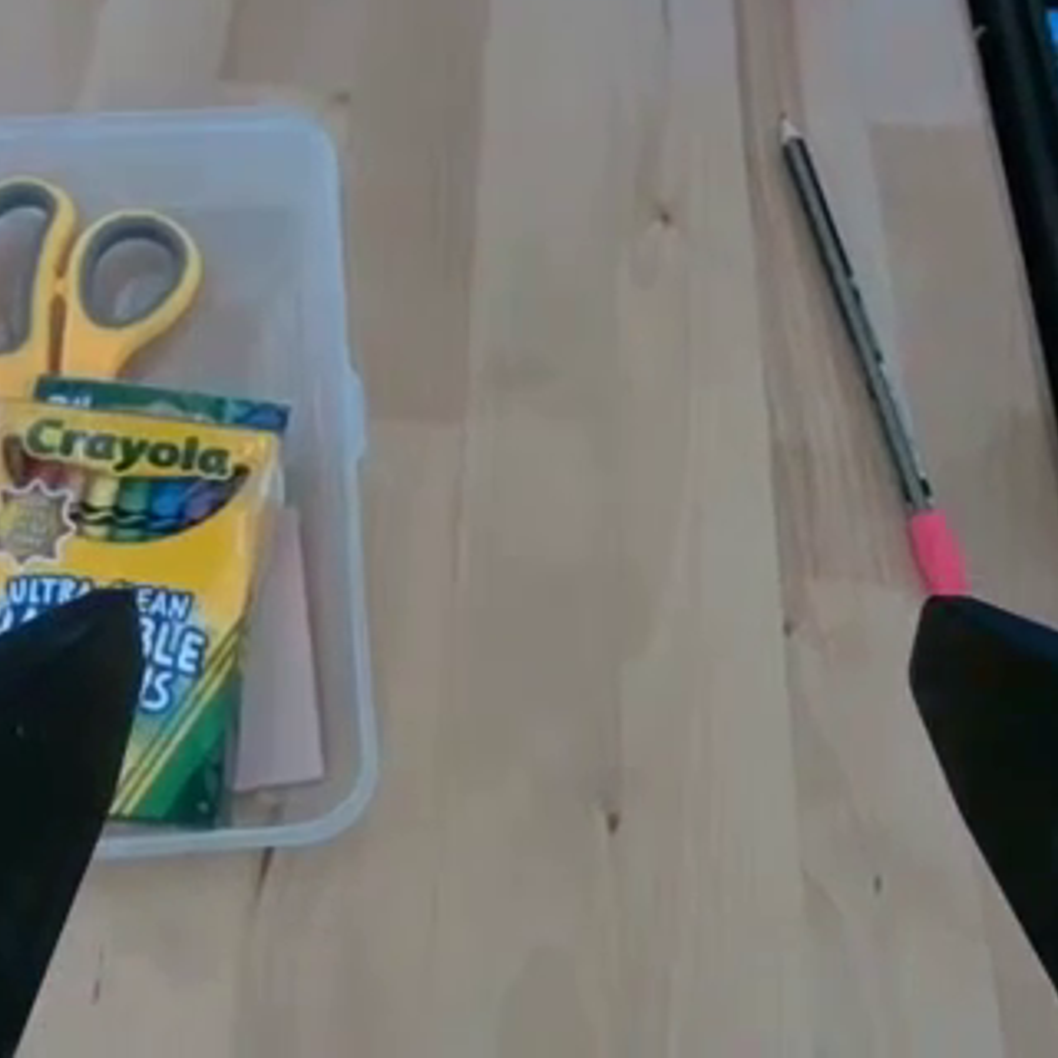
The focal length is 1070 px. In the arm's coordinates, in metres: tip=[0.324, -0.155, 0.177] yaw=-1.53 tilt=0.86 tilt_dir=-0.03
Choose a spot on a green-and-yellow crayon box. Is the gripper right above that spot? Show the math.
Green-and-yellow crayon box: at (200, 550)
Where the gripper would land: (406, 902)
Error right in the image ≈ -0.054 m
Error up in the image ≈ 0.074 m
Image right, in the arm's axes = (cos(yaw), sin(yaw)) = (cos(-1.53), sin(-1.53)) = (0.041, -0.999)
Image up, in the arm's axes = (-sin(yaw), cos(yaw)) = (0.999, 0.041)
Move = error right · image right + error up · image up = -0.054 · (0.041, -0.999) + 0.074 · (0.999, 0.041) = (0.072, 0.057) m
Goal = tip + move = (0.324, -0.155) + (0.072, 0.057) = (0.396, -0.098) m
Distance to move = √(0.072² + 0.057²) = 0.092 m
Lined up (within 0.02 m)? 0.092 ≥ 0.02, so no
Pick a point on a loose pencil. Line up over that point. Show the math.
Loose pencil: at (864, 332)
Where the gripper would land: (406, 902)
Error right in the image ≈ 0.146 m
Error up in the image ≈ 0.172 m
Image right, in the arm's axes = (cos(yaw), sin(yaw)) = (cos(-1.53), sin(-1.53)) = (0.041, -0.999)
Image up, in the arm's axes = (-sin(yaw), cos(yaw)) = (0.999, 0.041)
Move = error right · image right + error up · image up = 0.146 · (0.041, -0.999) + 0.172 · (0.999, 0.041) = (0.178, -0.139) m
Goal = tip + move = (0.324, -0.155) + (0.178, -0.139) = (0.502, -0.294) m
Distance to move = √(0.178² + (-0.139)²) = 0.226 m
Lined up before moving (within 0.02 m)? 0.226 ≥ 0.02, so no
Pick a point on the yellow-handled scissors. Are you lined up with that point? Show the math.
Yellow-handled scissors: at (67, 259)
Where the gripper would land: (406, 902)
Error right in the image ≈ -0.109 m
Error up in the image ≈ 0.184 m
Image right, in the arm's axes = (cos(yaw), sin(yaw)) = (cos(-1.53), sin(-1.53)) = (0.041, -0.999)
Image up, in the arm's axes = (-sin(yaw), cos(yaw)) = (0.999, 0.041)
Move = error right · image right + error up · image up = -0.109 · (0.041, -0.999) + 0.184 · (0.999, 0.041) = (0.179, 0.116) m
Goal = tip + move = (0.324, -0.155) + (0.179, 0.116) = (0.503, -0.039) m
Distance to move = √(0.179² + 0.116²) = 0.213 m
Lined up (within 0.02 m)? 0.213 ≥ 0.02, so no
